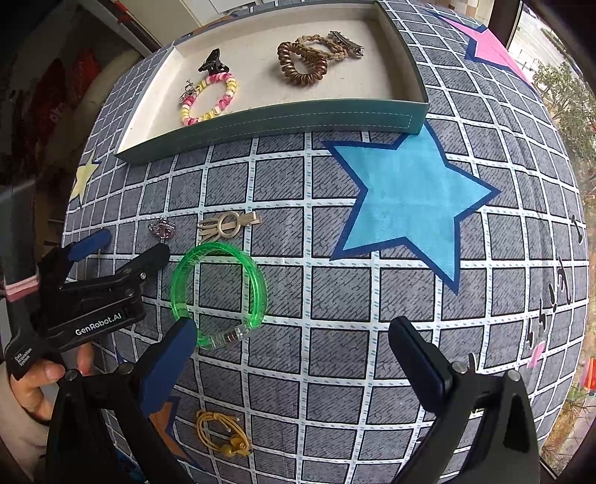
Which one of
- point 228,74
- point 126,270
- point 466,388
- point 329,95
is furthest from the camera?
point 228,74

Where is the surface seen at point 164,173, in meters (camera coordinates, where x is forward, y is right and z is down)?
(0.191, -0.125, -0.079)

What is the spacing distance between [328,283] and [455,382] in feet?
0.320

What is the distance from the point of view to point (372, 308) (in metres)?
0.134

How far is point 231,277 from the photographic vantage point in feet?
0.524

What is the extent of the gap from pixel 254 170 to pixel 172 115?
0.148 meters

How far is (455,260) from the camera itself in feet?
0.401

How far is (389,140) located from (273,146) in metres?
0.088

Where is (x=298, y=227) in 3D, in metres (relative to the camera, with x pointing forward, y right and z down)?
(0.152, 0.004, -0.018)

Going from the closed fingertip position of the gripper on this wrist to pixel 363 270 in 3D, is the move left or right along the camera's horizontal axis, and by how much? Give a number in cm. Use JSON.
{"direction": "right", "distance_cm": 4.4}

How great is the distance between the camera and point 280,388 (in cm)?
14.1

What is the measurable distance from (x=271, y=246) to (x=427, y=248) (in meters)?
0.104

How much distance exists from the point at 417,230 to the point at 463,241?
0.036m

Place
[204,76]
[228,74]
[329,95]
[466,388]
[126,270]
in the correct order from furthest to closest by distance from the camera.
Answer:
[204,76]
[228,74]
[329,95]
[126,270]
[466,388]

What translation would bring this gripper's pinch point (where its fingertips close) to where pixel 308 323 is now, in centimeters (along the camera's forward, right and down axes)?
(1.3, 1.0, 0.8)

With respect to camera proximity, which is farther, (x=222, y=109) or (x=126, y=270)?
(x=222, y=109)

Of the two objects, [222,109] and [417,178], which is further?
[222,109]

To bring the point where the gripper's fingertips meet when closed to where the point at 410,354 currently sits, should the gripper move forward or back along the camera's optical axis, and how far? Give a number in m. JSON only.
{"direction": "back", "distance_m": 0.049}

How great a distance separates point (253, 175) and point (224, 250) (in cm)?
6.1

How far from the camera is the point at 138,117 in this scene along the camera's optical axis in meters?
0.192

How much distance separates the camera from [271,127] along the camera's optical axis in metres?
0.153

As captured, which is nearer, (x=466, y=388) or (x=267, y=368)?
(x=466, y=388)

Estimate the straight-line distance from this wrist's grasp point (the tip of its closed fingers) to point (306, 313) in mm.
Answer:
17

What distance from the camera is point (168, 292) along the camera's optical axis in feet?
0.569

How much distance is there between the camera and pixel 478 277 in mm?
116

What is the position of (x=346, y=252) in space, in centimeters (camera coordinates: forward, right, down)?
(14.2, 3.4, -0.1)

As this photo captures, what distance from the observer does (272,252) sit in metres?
0.154
